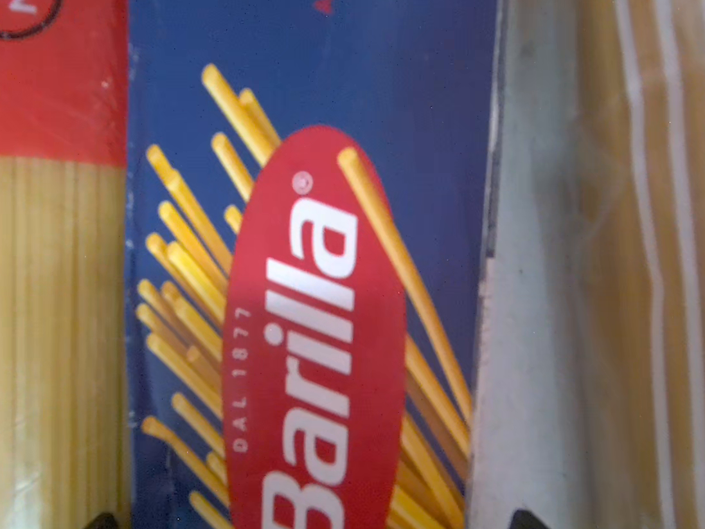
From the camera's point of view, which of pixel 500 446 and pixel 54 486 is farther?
pixel 500 446

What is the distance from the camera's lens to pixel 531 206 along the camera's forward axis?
117mm

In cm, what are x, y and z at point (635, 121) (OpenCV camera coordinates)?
(5.6, -2.6, 9.5)

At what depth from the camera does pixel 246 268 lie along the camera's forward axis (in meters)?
0.08

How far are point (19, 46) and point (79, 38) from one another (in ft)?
0.04

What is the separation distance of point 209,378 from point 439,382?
1.63 inches

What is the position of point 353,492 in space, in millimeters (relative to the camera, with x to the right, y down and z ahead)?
(0, 38, 75)

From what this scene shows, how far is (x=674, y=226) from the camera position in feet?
0.30

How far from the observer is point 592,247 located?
0.348ft

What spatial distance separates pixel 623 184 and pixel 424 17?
5.4 cm

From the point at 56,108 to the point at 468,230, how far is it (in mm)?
85

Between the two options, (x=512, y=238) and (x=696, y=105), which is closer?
(x=696, y=105)

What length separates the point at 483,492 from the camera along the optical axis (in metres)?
0.12

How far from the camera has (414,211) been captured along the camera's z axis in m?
0.07

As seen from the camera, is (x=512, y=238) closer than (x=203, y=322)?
No

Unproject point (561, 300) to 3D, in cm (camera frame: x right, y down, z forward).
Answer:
(5.3, 0.9, 11.8)

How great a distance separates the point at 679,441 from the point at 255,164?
0.10 meters

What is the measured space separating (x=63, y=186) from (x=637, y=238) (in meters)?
0.12

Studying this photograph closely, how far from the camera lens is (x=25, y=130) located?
0.09 m

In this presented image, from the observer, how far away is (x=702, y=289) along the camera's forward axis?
90mm

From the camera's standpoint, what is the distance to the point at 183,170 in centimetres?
7.8
